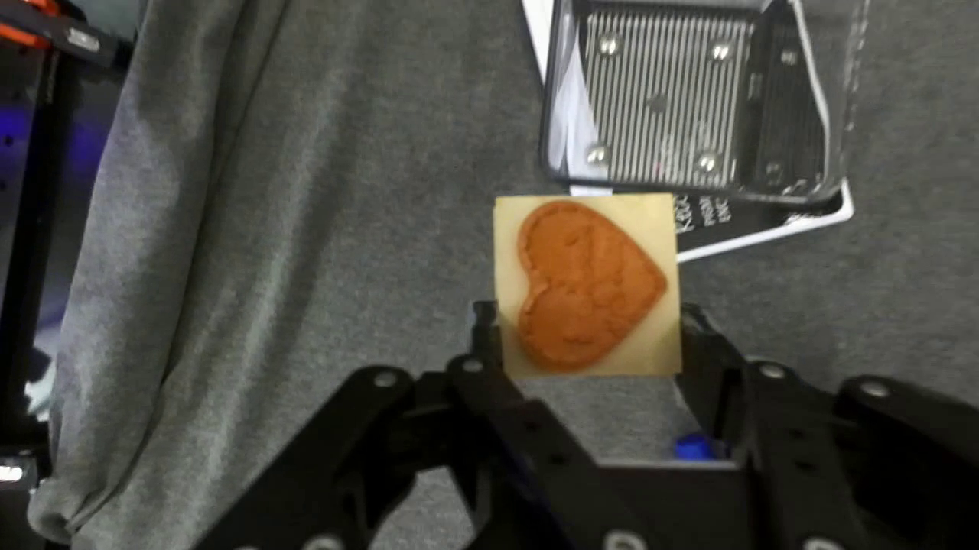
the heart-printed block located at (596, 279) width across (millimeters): 43
